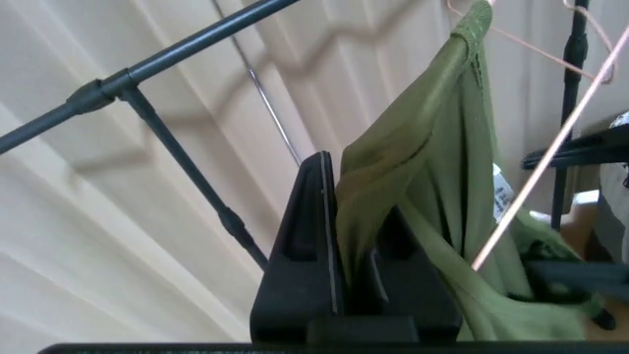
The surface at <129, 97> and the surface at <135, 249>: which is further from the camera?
the surface at <135, 249>
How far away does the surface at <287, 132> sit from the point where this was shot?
about 700 millimeters
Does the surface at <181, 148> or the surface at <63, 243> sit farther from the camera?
the surface at <63, 243>
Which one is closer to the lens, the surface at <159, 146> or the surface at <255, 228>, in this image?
the surface at <159, 146>
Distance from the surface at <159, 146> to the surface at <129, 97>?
about 285 millimeters
